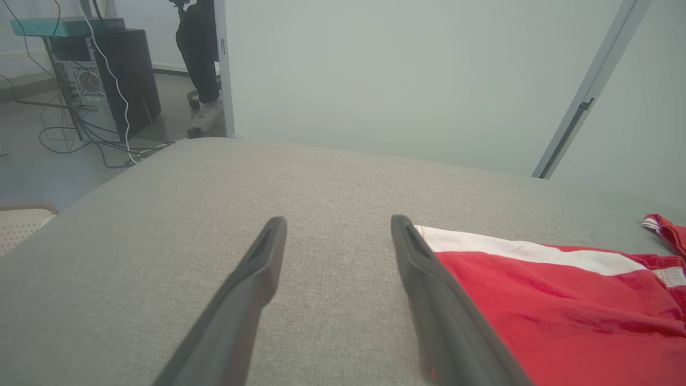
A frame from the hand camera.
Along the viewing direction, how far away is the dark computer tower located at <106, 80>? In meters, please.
Maybe 1.135 meters.
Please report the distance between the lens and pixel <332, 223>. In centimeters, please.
30.9 centimeters from the camera.
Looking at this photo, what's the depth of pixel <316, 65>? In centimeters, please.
About 72.2 centimeters from the camera.
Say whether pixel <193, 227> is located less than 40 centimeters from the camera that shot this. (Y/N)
Y
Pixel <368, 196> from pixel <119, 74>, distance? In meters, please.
It comes to 1.524 meters.
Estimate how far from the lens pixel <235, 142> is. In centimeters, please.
The camera is 51.0 centimeters from pixel <235, 142>.
